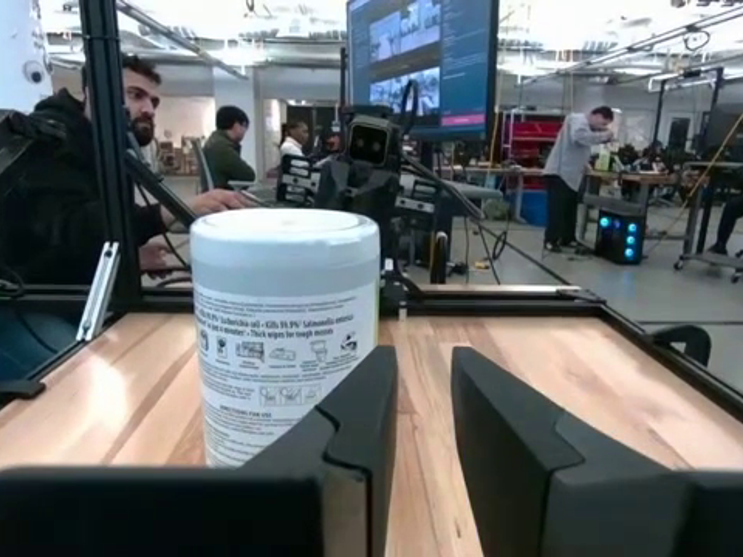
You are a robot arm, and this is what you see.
Relative to my fingers, the canister at (287, 331) is on my left.
Depth-wise, along the approach, the canister at (287, 331) lies in front of the fingers by 11.6 cm.
